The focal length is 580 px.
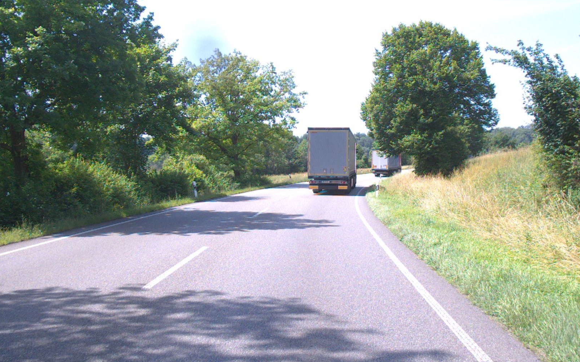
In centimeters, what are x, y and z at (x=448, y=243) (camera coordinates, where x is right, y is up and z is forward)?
(288, -108, 1048)

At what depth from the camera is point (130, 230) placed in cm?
1527

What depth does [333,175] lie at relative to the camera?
3464 cm

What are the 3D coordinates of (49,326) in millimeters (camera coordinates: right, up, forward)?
(-2388, -1382, 5900)

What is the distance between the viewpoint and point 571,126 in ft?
46.3

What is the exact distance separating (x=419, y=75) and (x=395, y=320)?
38.6m

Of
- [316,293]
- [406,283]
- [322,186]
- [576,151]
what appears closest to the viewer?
[316,293]

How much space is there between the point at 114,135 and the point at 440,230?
1929cm

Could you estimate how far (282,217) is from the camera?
1911 cm

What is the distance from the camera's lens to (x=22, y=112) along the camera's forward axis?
17436 mm

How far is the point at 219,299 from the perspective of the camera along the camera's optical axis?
7010 mm

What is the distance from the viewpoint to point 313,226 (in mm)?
16465

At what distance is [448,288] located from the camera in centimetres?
770

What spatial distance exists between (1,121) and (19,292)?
10.7 m

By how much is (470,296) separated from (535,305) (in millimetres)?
1364

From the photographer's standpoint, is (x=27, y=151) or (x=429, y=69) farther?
(x=429, y=69)

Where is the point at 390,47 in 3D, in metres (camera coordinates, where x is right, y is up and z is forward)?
(7.74, 9.80, 44.22)

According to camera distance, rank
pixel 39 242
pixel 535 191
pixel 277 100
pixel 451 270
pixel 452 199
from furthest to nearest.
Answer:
1. pixel 277 100
2. pixel 452 199
3. pixel 535 191
4. pixel 39 242
5. pixel 451 270

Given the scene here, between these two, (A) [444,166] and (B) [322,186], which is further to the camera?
(A) [444,166]

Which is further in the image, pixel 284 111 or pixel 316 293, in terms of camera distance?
pixel 284 111

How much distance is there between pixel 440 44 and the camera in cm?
4330

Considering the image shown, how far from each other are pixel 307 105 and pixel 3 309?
47.3 meters

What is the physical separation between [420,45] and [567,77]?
31424 mm
